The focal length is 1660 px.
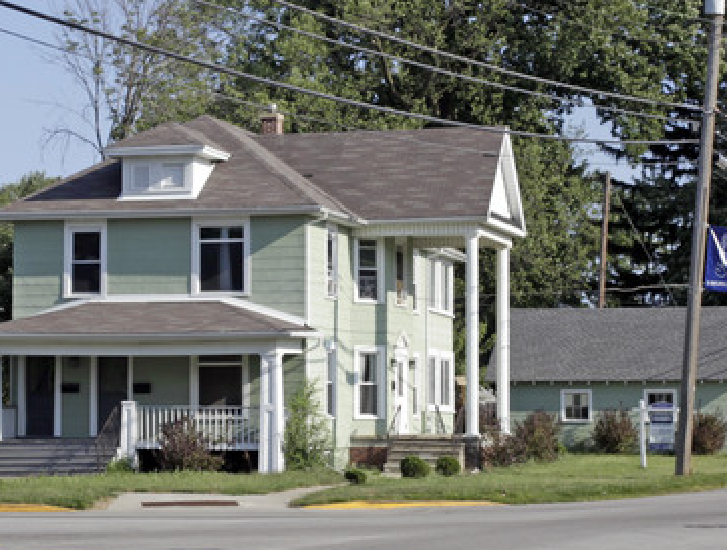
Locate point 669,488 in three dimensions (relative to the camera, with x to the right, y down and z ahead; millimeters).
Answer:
(6428, 4482, 34973)

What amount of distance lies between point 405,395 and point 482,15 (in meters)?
21.9

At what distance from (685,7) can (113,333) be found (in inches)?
1411

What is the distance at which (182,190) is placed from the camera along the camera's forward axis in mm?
39982

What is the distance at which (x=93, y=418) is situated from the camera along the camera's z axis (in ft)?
129

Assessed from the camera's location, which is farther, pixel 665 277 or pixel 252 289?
pixel 665 277

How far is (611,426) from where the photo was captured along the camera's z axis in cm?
5520

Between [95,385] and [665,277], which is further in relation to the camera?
[665,277]

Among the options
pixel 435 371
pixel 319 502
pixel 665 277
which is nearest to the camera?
pixel 319 502

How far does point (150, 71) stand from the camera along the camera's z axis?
182ft

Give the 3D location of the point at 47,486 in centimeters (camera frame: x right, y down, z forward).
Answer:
(-623, 417, 3265)

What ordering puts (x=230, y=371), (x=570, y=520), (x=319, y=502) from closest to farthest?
(x=570, y=520), (x=319, y=502), (x=230, y=371)

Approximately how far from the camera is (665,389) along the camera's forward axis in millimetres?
57019

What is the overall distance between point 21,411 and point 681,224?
41.4 meters

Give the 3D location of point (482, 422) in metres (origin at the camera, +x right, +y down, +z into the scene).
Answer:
(3.27, 4.05, 45.77)

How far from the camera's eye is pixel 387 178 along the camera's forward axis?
43.5 metres

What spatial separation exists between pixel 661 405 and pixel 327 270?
59.7 ft

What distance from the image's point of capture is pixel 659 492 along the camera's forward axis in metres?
34.3

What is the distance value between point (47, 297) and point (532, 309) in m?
26.5

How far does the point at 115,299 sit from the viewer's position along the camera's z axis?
1566 inches

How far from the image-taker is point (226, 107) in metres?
59.7

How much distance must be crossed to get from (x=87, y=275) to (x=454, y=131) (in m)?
11.6

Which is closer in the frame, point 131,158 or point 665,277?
point 131,158
